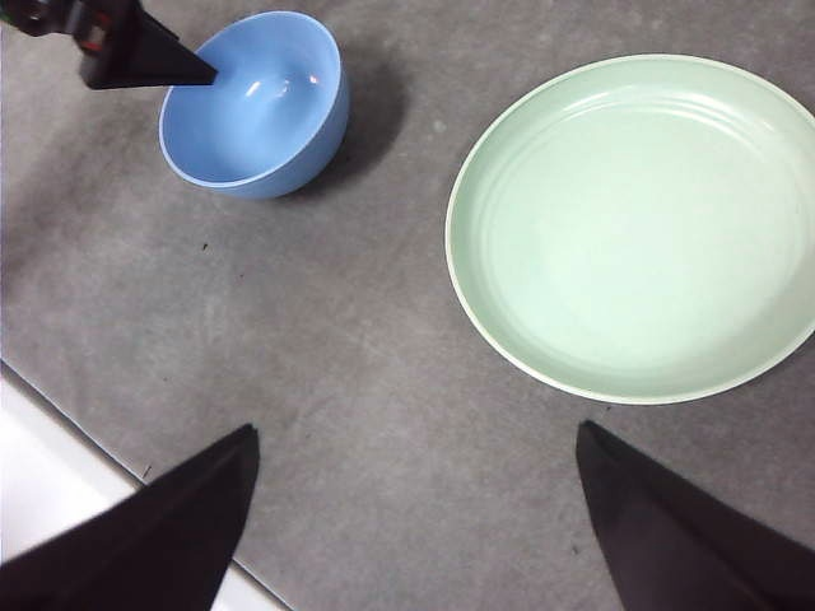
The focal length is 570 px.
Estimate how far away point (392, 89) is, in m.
0.414
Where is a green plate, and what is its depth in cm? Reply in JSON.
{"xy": [629, 236], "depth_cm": 32.1}
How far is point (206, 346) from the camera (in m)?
0.389
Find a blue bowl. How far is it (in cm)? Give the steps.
Pixel: (252, 134)
Edges: (163, 105), (348, 105)
Span in pixels = 348 − 163 = 185 px
Actual span ≈ 13.0 cm
Depth = focal length × actual span ÷ span in pixels = 570 × 13.0 ÷ 185 = 40.1 cm
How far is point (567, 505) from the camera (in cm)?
29.0
